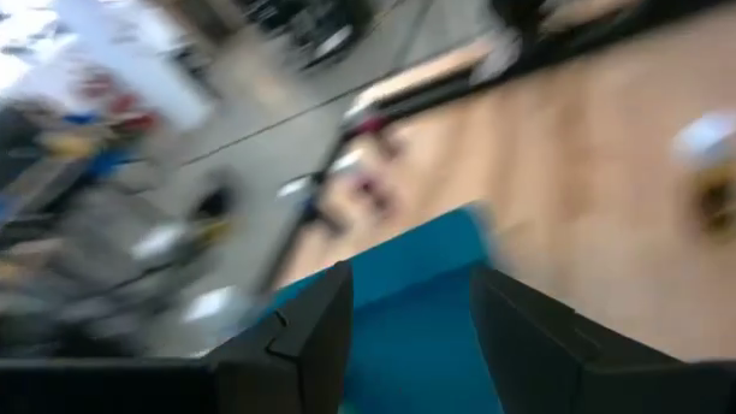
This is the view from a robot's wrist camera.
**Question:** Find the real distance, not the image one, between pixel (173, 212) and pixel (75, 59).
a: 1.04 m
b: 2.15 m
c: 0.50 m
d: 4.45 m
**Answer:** b: 2.15 m

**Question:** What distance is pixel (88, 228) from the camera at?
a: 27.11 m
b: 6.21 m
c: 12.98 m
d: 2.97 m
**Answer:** d: 2.97 m

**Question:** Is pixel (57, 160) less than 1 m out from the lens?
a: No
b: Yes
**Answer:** a: No

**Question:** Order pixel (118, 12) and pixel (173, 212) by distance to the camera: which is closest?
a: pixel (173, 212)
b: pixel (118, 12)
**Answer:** a: pixel (173, 212)

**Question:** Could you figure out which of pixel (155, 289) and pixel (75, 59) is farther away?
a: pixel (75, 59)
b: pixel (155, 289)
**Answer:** a: pixel (75, 59)

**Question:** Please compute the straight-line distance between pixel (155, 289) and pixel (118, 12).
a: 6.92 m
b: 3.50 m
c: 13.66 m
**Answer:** b: 3.50 m

